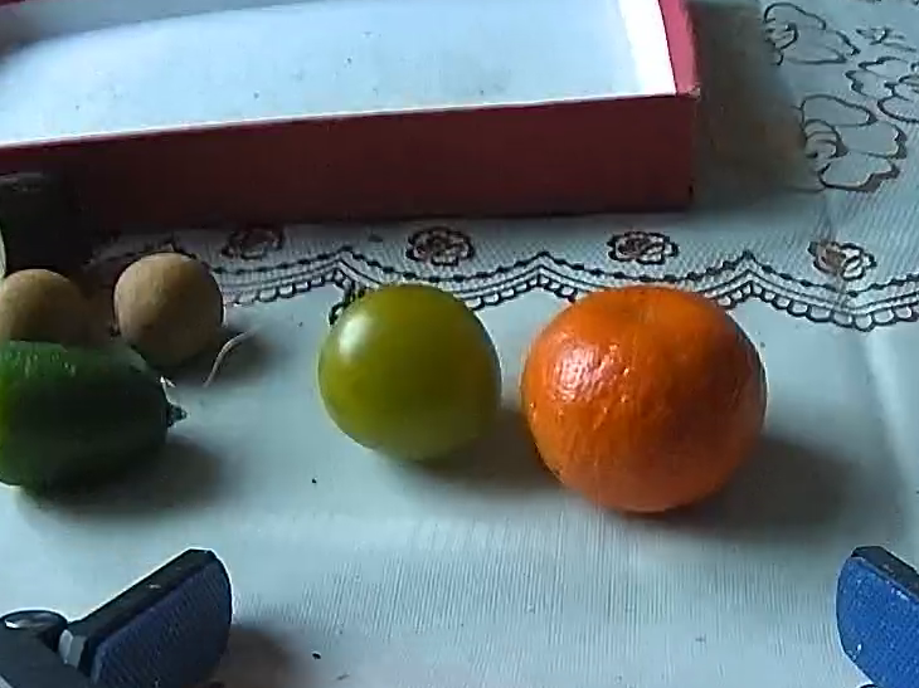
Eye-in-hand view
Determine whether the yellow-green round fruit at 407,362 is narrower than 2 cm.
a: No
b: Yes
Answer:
a
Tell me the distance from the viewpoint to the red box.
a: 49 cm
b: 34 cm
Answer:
b
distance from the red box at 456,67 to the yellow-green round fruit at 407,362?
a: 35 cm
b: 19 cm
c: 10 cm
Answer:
b
